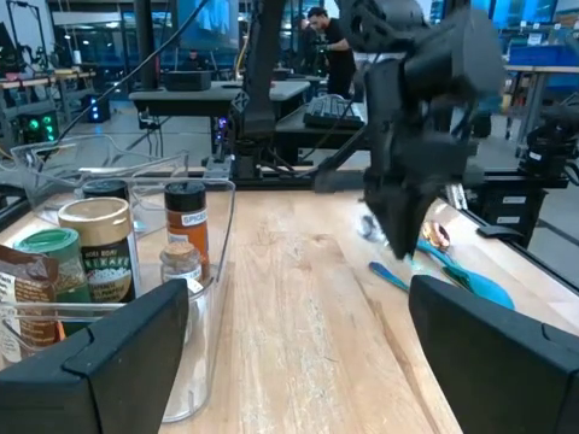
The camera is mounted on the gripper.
Give an estimate of the distance between the surface at <537, 52> and the surface at <343, 133>. Answer in a sentence. The distance separating the surface at <537, 52> and the surface at <343, 133> is roughly 388.6 centimetres.
At what distance from the camera does the surface at <304, 103> appear? Answer in a sentence. Measured from the camera, the surface at <304, 103> is 136.7 centimetres away.
Between the surface at <304, 103> and the surface at <539, 171>, what's the distance? Answer in a sentence. From the surface at <304, 103> to the surface at <539, 171> it is 77.6 centimetres.
Between the surface at <461, 98> and the surface at <1, 29>, how much farther out is the latter? Answer in a sentence. Depth-wise, the surface at <1, 29> exceeds the surface at <461, 98> by 370.6 centimetres.
Which object, the surface at <553, 411> or the surface at <537, 52>, has more distance to the camera? Answer in a sentence. Depth comparison of the surface at <553, 411> and the surface at <537, 52>: the farther is the surface at <537, 52>.
Estimate the camera's range to the surface at <343, 133>. Answer in a sentence. The distance between the camera and the surface at <343, 133> comes out to 98.7 centimetres.
camera to the surface at <539, 171> distance pls
Answer in a sentence. The surface at <539, 171> has a depth from the camera of 81.1 centimetres.
